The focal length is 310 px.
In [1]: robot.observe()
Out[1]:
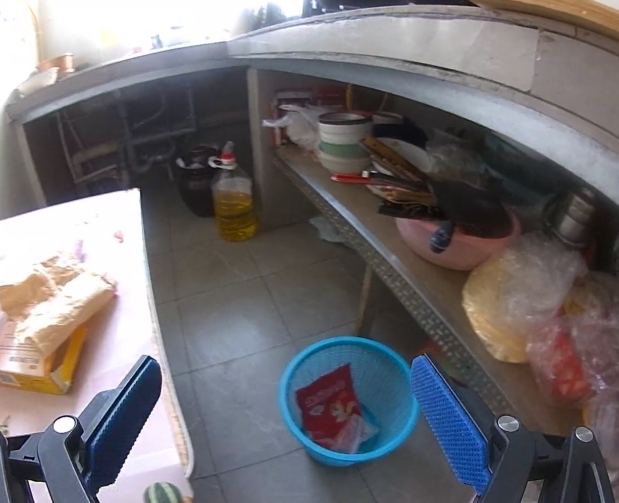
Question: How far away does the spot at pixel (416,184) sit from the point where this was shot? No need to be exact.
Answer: 53cm

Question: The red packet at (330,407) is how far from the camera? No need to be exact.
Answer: 61cm

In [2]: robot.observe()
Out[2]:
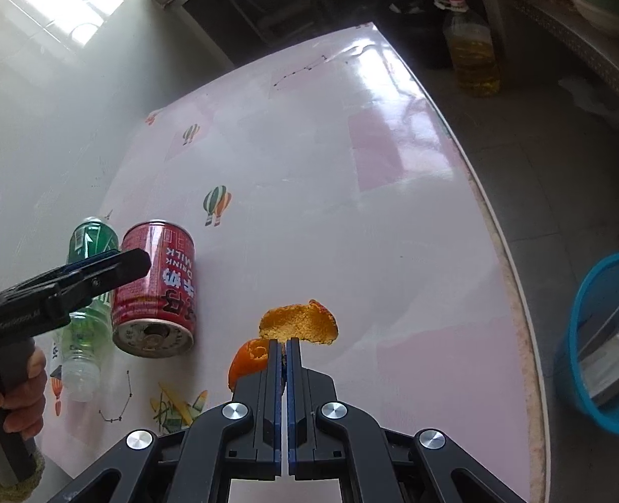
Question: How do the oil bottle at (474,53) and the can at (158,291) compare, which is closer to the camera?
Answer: The can

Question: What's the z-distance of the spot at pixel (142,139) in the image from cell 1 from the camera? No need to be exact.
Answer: 130cm

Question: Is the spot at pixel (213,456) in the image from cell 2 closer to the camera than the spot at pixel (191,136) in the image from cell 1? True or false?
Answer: True

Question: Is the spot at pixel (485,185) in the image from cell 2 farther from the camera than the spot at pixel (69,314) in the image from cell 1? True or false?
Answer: True

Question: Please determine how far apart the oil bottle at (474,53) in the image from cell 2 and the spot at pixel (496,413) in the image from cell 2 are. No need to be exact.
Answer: 99cm

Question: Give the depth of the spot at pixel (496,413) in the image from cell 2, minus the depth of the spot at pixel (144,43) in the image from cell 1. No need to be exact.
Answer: -105cm

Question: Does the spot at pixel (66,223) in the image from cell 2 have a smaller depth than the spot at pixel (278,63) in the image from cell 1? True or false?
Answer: True

